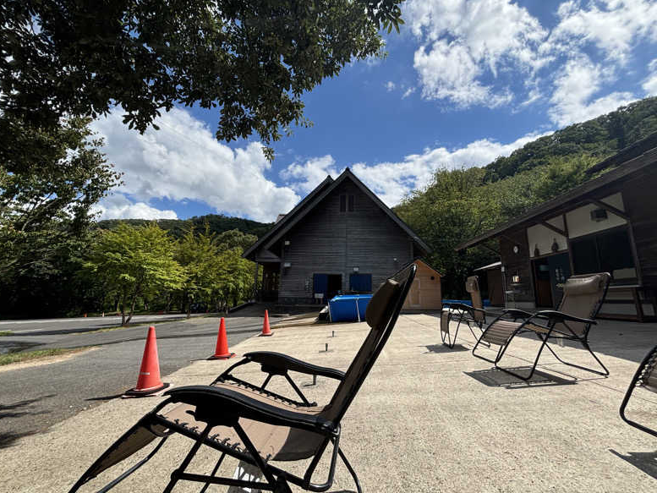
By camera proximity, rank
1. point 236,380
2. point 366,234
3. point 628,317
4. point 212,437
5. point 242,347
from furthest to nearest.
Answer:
point 366,234, point 628,317, point 242,347, point 236,380, point 212,437

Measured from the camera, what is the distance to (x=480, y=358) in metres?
3.72

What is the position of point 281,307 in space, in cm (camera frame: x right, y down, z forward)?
(-274, 362, 1637)

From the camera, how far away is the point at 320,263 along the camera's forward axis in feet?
54.5

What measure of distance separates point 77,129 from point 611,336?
13466mm

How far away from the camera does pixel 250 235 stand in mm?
52500

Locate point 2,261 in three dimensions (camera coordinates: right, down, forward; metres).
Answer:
(-14.40, 0.68, 12.38)

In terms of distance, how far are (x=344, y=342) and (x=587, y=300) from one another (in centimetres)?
411

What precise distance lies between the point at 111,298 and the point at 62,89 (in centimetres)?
2224

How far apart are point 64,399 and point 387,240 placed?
1530 centimetres

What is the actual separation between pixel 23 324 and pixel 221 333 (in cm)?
2480

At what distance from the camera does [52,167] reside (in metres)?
3.98

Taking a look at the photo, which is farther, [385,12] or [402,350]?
[402,350]

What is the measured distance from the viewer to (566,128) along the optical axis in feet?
128

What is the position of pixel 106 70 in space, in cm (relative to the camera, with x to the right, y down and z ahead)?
(-252, -200, 318)

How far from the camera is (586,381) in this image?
2.73 m

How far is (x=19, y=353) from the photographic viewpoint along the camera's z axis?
720 centimetres

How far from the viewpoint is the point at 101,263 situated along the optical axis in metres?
14.1

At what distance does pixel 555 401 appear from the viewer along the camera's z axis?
2.32 meters

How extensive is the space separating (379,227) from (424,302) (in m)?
5.18

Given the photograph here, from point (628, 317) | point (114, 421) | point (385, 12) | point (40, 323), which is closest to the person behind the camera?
point (114, 421)

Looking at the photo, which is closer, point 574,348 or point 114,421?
point 114,421

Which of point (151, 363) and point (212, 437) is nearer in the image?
point (212, 437)
